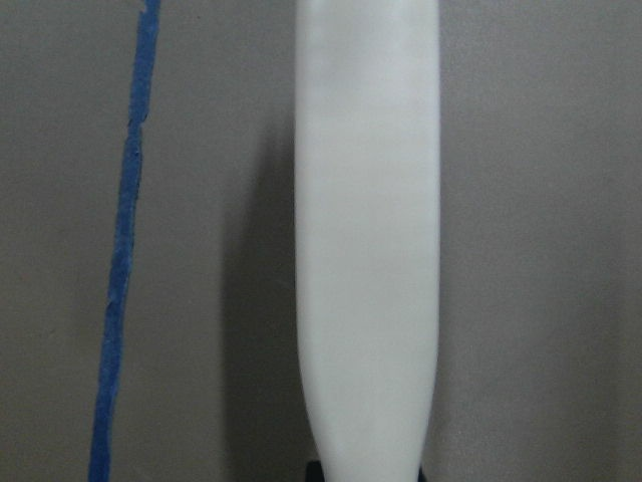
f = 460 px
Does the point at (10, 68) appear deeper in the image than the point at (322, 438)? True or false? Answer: true
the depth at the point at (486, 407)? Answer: 22.2 cm
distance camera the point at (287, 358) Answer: 22.1 cm
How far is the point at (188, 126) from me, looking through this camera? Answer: 22.6 cm
